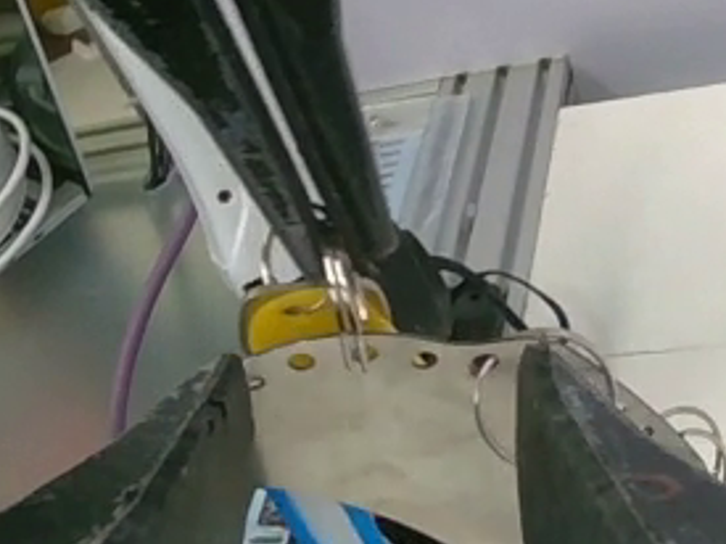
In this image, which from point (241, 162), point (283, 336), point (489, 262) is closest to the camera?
point (241, 162)

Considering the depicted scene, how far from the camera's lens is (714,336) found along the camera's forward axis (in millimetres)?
541

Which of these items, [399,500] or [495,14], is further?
[495,14]

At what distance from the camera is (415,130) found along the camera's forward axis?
2.490 ft

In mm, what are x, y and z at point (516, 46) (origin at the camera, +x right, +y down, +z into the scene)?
(103, -152, 760)

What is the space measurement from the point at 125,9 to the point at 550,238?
1.704 ft

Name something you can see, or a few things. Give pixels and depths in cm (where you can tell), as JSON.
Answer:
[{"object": "blue key", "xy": [339, 540]}, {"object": "yellow key", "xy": [289, 315], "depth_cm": 17.6}, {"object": "keyring", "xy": [407, 418]}]

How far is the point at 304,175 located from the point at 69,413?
558 millimetres

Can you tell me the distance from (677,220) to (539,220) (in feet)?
0.257

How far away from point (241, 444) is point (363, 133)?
49 millimetres

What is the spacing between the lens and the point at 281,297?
17.9cm

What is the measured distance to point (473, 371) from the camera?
168mm

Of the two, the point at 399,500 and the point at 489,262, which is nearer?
the point at 399,500

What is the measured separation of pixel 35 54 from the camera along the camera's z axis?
814 millimetres

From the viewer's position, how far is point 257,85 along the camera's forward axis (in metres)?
0.145

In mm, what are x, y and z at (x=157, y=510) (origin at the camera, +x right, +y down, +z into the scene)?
(-17, 19, 93)

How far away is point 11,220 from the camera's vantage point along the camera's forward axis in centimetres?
78.5

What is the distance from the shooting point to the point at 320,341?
0.169m
